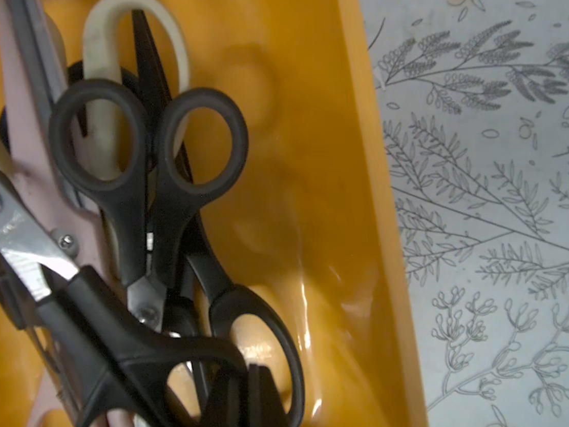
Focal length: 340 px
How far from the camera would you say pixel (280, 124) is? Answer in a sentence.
Pixel (280, 124) is at a depth of 14.8 centimetres.

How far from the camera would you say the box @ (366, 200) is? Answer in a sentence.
The box @ (366, 200) is at a depth of 9.8 centimetres.

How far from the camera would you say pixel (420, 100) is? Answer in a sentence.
Pixel (420, 100) is at a depth of 16.3 centimetres.

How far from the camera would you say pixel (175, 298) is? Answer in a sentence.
Pixel (175, 298) is at a depth of 13.8 centimetres.

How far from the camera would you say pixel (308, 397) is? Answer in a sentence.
Pixel (308, 397) is at a depth of 16.8 centimetres.

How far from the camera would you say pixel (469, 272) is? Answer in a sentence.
Pixel (469, 272) is at a depth of 17.7 centimetres.

